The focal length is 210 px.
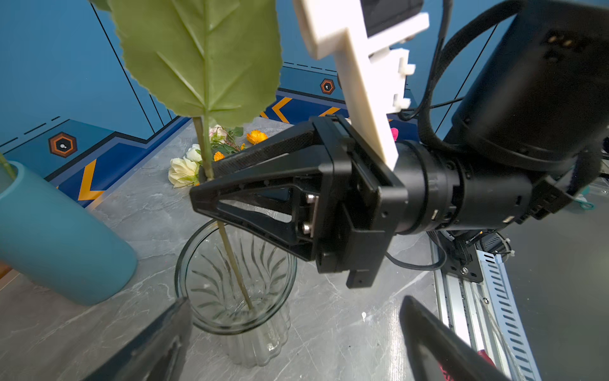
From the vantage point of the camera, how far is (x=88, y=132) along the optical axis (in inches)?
17.98

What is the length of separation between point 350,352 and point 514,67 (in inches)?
14.20

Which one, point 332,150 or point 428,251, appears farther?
point 428,251

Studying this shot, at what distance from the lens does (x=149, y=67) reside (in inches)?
3.94

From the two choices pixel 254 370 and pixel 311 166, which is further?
pixel 254 370

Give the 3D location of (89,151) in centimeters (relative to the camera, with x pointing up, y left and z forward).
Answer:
(7.1, 45.3, 46.7)

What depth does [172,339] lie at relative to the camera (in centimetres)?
7.4

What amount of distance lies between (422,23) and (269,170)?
0.293ft

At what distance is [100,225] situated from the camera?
319 mm

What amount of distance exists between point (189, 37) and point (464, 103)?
15.2cm

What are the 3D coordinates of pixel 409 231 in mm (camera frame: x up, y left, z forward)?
(-27, -73, 138)

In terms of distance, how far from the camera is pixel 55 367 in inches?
11.48

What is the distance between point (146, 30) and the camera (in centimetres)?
9.2

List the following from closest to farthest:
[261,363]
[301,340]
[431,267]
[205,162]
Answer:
[205,162], [261,363], [301,340], [431,267]

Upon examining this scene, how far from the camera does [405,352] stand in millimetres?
323

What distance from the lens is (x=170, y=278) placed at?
14.73 inches

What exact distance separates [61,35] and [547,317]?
97.2 centimetres

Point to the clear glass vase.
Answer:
(263, 343)
